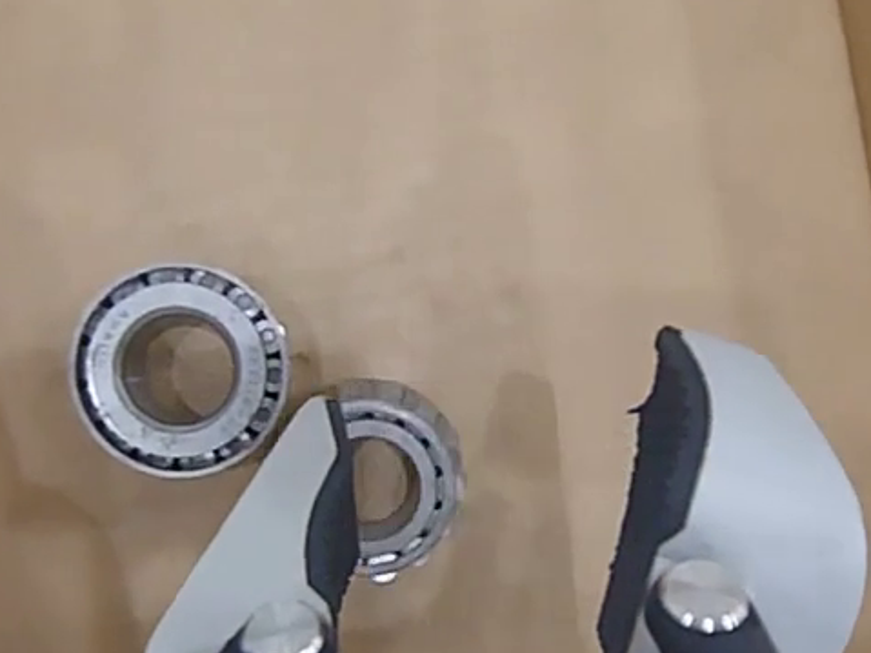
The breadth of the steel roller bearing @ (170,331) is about four centimetres.
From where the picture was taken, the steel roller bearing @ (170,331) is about sixteen centimetres away.
